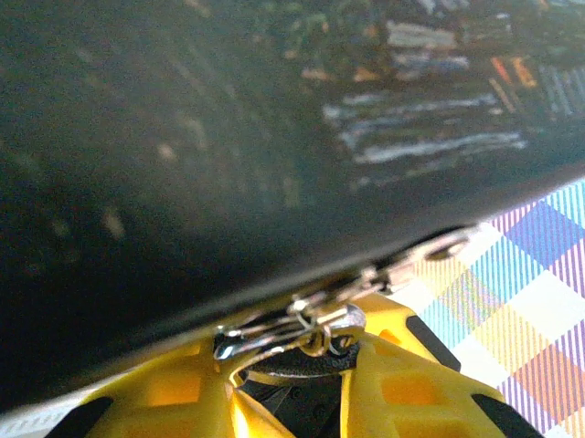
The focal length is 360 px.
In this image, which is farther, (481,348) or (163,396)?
(481,348)

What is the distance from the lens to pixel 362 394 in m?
0.063

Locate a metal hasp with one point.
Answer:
[430, 248]

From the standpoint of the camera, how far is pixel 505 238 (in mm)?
660

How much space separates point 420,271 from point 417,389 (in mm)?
717

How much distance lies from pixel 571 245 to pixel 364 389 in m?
0.712

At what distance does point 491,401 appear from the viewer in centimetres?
6.0

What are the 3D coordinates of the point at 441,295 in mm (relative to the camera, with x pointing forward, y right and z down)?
(706, 306, 148)

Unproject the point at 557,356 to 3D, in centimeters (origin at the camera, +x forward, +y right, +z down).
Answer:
(58.4, 44.4, 22.4)

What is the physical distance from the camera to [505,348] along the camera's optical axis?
0.628 metres

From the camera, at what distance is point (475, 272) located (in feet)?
2.226

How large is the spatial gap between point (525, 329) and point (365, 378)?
0.697 metres

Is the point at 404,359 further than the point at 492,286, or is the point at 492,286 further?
the point at 492,286

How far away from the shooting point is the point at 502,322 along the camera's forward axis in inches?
25.11

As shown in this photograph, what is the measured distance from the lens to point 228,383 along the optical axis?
69 millimetres

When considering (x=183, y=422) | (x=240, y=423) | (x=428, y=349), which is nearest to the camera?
(x=183, y=422)

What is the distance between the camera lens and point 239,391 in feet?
0.265

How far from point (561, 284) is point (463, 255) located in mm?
158
